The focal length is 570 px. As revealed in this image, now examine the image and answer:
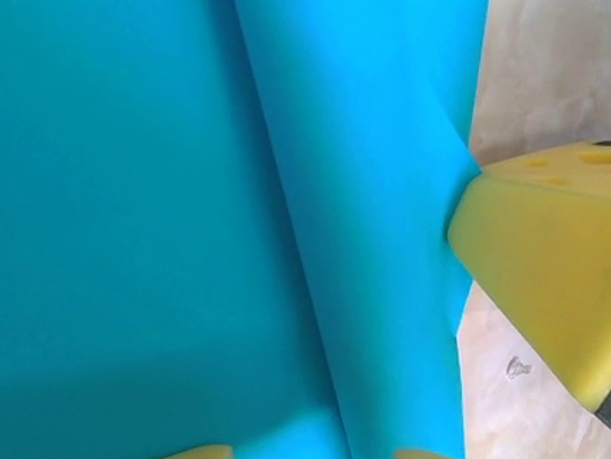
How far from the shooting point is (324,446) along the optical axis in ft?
0.348

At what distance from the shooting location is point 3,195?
0.063 metres

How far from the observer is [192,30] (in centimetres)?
7.5

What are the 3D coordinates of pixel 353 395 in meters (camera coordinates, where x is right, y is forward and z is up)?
(0.009, 0.103, -0.031)

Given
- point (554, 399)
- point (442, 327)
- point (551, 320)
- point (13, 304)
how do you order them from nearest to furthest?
point (13, 304), point (551, 320), point (442, 327), point (554, 399)

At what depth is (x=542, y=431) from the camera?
0.562 ft

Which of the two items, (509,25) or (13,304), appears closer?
(13,304)

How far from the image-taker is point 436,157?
0.102 meters

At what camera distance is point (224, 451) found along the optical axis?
0.085m

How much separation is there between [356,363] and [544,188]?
0.142 ft

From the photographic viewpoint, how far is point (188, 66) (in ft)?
0.248

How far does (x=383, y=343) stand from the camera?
100mm

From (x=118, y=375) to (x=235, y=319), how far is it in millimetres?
20

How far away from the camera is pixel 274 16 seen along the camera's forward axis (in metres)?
0.079

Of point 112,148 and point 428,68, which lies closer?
point 112,148

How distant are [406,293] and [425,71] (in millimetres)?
39

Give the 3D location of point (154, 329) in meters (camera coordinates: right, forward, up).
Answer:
(-0.021, 0.079, -0.014)

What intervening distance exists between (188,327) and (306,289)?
23 mm

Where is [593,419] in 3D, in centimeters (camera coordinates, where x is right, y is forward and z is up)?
(10.4, 19.9, -6.9)

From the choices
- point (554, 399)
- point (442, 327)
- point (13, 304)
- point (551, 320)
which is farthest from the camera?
point (554, 399)

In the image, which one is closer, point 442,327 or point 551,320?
point 551,320

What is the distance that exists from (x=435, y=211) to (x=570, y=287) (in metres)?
0.028
